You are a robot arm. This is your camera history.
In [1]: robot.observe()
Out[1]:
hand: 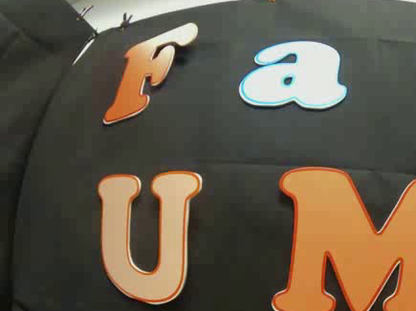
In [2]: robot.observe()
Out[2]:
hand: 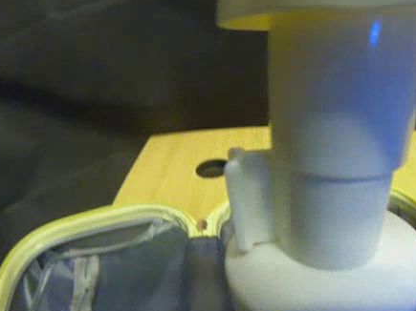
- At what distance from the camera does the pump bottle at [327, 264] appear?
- 62mm.
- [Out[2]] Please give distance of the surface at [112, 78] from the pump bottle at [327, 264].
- 538mm.
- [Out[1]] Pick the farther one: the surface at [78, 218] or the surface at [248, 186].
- The surface at [78, 218].
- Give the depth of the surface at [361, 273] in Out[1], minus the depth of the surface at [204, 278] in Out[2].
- 259mm.
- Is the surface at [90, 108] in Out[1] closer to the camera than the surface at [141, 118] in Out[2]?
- Nope.
